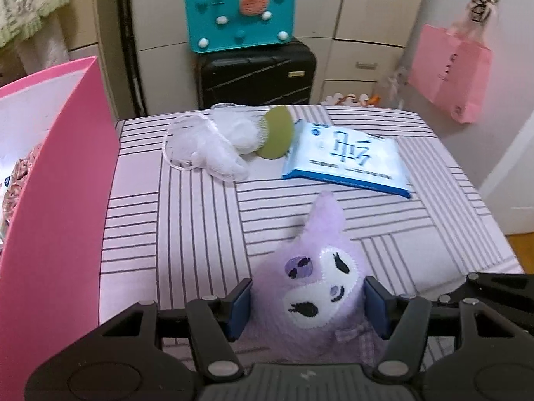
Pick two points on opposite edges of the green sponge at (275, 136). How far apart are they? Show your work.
Physical size ≈ 5.4 cm
Opposite edges: (271, 159), (283, 105)
Apparent size = √((283 - 271)² + (159 - 105)²) = 55 px
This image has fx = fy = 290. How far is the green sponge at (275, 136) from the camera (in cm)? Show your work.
Distance from the camera = focal length · physical size / apparent size = 290 · 5.4 / 55 = 28.5 cm
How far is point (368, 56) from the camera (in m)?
1.046
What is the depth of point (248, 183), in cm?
26.1
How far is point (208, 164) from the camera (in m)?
0.239
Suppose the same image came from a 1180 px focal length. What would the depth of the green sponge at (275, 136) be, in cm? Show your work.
Distance from the camera = focal length · physical size / apparent size = 1180 · 5.4 / 55 = 115.9 cm
